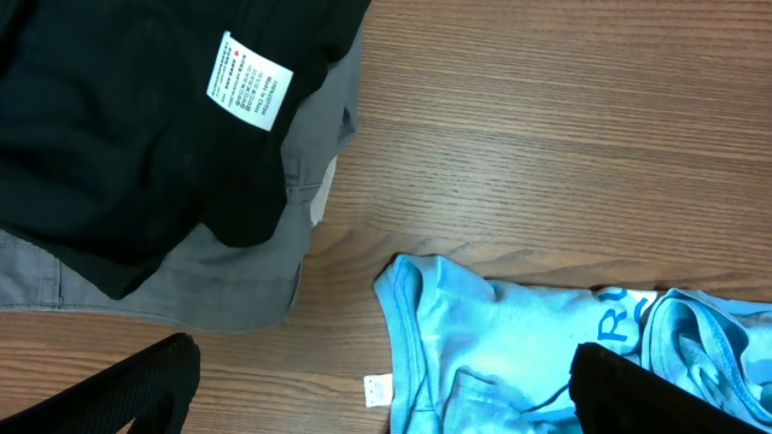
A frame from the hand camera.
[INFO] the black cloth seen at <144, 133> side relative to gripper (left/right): Left.
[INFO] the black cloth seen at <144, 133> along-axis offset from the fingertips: 4 inches.
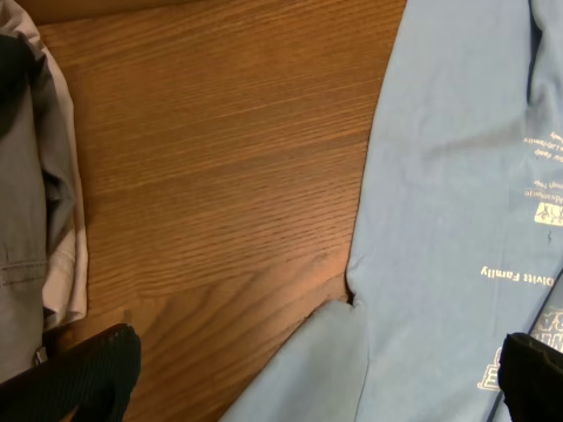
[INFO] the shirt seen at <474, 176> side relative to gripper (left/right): Right.
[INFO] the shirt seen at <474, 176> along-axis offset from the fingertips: 9 inches.
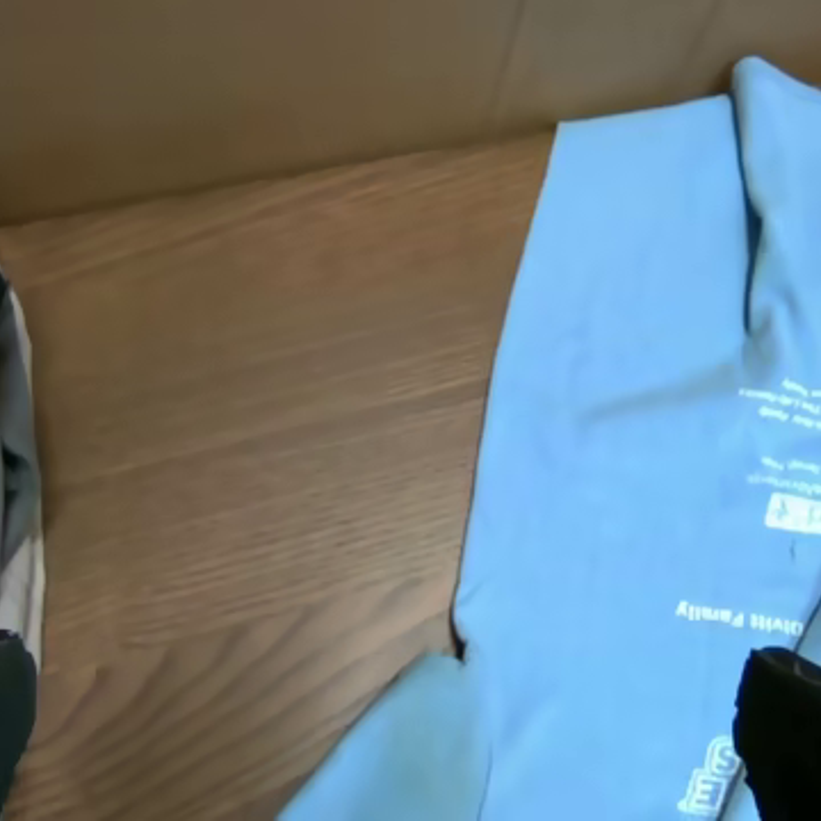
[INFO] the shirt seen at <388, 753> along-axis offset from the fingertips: 6 inches.
